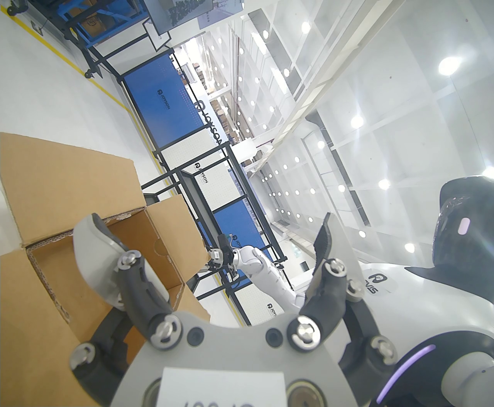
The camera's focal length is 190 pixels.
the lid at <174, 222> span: 22.3 cm
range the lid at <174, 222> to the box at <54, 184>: 31.2 cm
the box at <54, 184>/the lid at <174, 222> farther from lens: the lid
